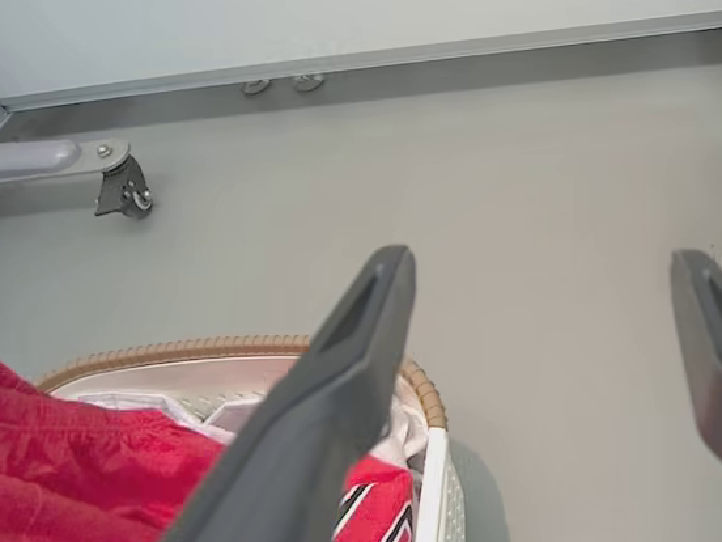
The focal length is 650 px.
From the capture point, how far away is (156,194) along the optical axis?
794mm

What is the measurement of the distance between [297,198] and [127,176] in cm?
18.0

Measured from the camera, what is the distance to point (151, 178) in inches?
32.16

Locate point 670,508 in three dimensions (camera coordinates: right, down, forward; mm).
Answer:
(206, 162, 411)

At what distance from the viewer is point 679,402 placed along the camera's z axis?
0.445m

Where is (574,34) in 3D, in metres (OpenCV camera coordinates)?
(0.219, -0.246, 0.625)

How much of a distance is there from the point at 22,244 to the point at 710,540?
30.10 inches

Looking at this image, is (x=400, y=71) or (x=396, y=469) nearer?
(x=396, y=469)

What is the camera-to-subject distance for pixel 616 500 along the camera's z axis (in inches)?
16.84

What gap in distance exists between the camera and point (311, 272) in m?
0.643

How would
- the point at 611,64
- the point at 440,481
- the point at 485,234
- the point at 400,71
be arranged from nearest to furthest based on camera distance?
the point at 440,481
the point at 485,234
the point at 611,64
the point at 400,71

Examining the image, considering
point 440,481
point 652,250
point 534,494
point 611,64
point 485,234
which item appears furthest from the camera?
point 611,64

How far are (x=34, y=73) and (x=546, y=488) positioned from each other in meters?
0.737

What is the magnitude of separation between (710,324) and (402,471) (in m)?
0.278

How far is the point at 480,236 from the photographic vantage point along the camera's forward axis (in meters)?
0.600

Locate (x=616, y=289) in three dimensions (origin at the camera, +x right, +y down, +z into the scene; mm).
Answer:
(214, 18, 516)

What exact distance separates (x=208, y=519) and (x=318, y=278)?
569 mm

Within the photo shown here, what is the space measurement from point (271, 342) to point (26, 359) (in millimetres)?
390

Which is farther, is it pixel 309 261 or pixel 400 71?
pixel 400 71

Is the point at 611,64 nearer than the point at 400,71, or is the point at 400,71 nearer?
the point at 611,64

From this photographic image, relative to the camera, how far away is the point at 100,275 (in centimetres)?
74.3

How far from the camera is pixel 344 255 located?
2.110ft

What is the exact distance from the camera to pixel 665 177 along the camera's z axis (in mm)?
563
